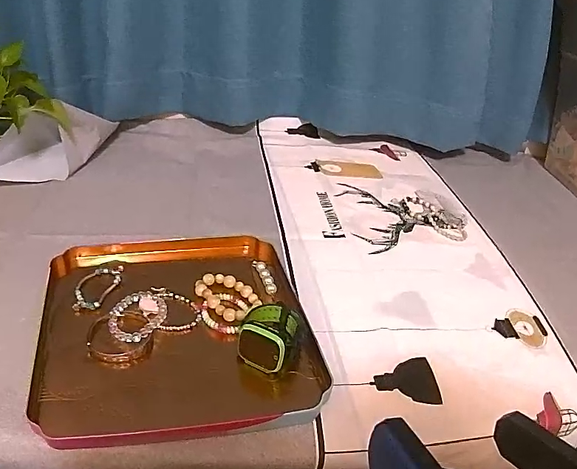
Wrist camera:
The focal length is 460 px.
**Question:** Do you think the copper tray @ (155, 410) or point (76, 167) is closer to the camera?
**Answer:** copper tray @ (155, 410)

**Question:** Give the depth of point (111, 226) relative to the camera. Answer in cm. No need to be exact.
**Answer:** 55

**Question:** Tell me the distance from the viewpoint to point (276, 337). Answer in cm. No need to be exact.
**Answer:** 37

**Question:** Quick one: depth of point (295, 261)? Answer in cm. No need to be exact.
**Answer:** 53

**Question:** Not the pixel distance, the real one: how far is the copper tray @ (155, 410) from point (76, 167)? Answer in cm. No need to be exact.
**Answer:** 49

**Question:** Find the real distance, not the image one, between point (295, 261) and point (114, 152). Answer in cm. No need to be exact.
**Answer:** 42

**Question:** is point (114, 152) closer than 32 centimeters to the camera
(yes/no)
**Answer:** No.

